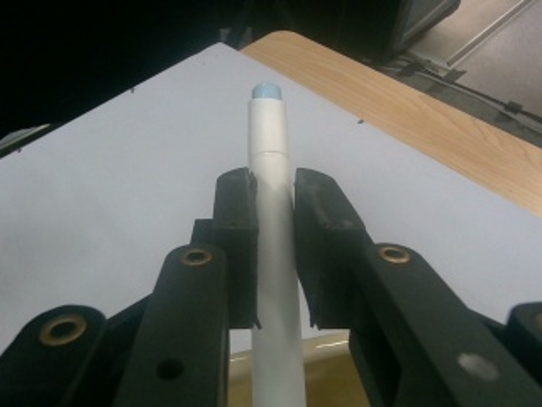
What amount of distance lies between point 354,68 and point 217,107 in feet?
0.592

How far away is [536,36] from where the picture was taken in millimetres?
1795

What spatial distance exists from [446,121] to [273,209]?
34.9 centimetres

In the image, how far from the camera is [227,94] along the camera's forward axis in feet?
1.233

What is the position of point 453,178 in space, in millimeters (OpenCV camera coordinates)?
(147, -20, 308)

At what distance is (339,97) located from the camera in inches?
15.93

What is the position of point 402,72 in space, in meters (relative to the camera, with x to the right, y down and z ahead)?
(0.556, -0.560, 1.602)

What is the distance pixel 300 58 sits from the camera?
451 millimetres

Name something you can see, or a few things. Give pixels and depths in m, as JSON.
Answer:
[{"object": "pen", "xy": [271, 212], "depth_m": 0.093}]

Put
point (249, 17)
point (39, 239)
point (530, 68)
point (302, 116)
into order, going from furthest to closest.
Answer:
point (530, 68) > point (249, 17) > point (302, 116) > point (39, 239)

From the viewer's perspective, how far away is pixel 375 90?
41.3 cm

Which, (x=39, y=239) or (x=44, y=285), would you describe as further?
(x=39, y=239)

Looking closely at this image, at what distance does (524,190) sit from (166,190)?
30.4 cm

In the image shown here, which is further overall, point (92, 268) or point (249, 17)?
point (249, 17)

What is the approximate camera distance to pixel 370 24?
1.420 metres

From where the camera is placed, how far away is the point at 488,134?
372mm

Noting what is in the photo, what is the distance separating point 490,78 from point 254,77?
1561 mm

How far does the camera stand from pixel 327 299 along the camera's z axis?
76 millimetres
